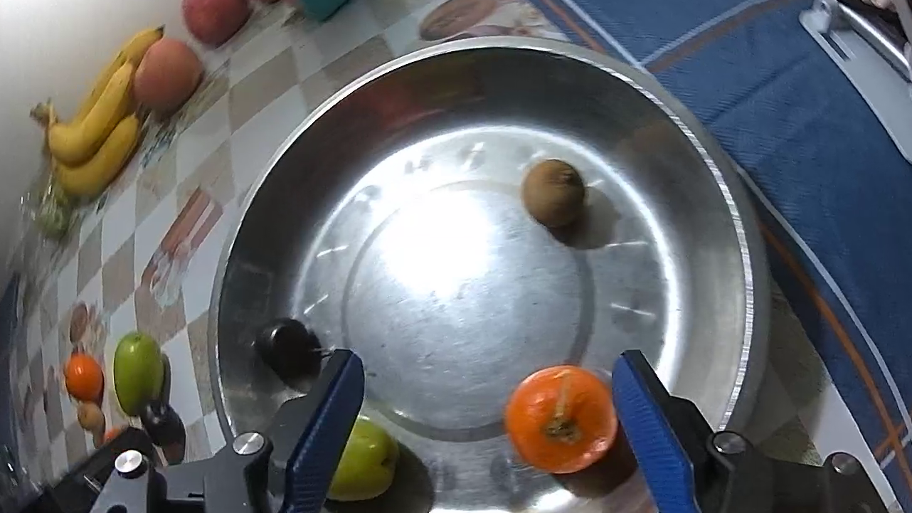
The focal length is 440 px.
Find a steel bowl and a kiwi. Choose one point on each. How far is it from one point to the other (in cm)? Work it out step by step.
Steel bowl: at (713, 196), depth ≈ 13.7 cm
Kiwi: at (553, 193), depth ≈ 16.3 cm
Gap across the image ≈ 5.4 cm
Depth gap = 16.3 − 13.7 = 2.6 cm
Total distance = √(gap across the image² + depth gap²) = √(5.4² + 2.6²) = 6.0 cm
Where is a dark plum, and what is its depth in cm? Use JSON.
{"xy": [288, 344], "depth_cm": 18.2}
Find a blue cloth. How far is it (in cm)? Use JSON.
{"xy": [806, 182], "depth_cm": 15.4}
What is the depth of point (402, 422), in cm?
17.0
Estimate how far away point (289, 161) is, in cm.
20.5
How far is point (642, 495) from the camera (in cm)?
12.0
